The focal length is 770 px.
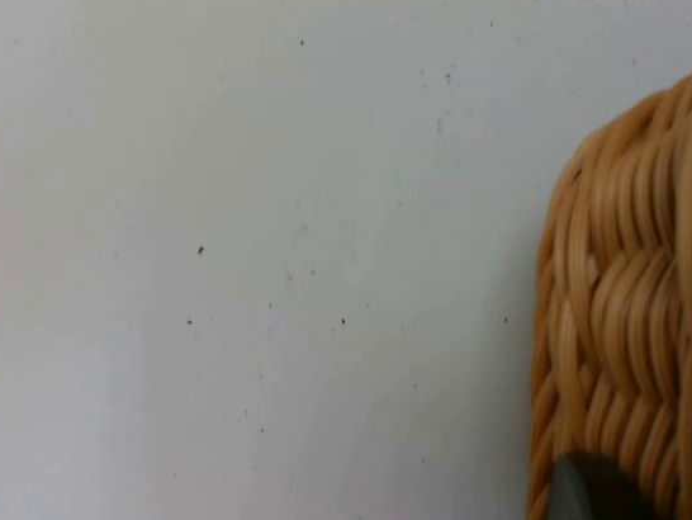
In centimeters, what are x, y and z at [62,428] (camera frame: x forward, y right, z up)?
(14.0, -5.1, -3.0)

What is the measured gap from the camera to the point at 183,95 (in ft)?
0.470

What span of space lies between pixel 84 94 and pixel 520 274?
0.099 m

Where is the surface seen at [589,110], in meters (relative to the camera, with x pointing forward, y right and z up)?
(0.178, 0.055, 0.034)

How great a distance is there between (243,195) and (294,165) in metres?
0.012

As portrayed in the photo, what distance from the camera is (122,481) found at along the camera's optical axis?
14.3cm

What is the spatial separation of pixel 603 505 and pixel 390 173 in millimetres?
83

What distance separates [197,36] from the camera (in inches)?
5.64

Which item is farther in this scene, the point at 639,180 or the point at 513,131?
the point at 513,131

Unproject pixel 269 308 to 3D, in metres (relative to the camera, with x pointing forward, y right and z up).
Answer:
(0.151, -0.015, -0.010)

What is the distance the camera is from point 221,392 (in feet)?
0.490

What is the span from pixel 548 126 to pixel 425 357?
5.8cm

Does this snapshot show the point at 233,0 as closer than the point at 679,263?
No

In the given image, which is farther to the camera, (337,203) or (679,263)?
(337,203)

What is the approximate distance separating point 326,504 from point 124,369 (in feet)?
0.170

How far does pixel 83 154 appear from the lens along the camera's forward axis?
13.7 centimetres

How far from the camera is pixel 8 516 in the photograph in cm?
13.9

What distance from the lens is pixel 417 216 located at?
164 mm

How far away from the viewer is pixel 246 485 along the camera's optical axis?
0.504 ft

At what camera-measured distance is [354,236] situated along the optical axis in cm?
15.8

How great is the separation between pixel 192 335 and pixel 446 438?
64mm
